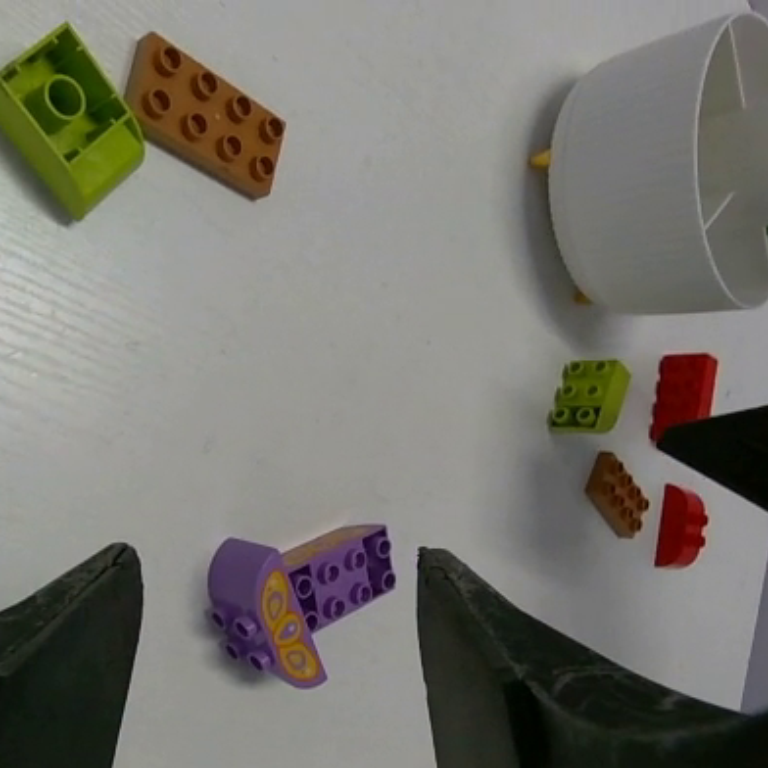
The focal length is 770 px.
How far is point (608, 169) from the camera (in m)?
0.387
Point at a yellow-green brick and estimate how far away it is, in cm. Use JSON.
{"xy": [61, 118], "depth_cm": 23.4}
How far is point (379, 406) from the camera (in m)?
0.367
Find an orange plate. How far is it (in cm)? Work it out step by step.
Pixel: (206, 114)
Edge pixels: (130, 71), (275, 167)
Size in pixels = sqrt((275 - 130)^2 + (167 - 71)^2) = 174 px
Physical size ≈ 6.4 cm
Distance from the camera = focal length * physical size / size in pixels = 770 * 6.4 / 174 = 28.3 cm
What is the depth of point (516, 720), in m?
0.076
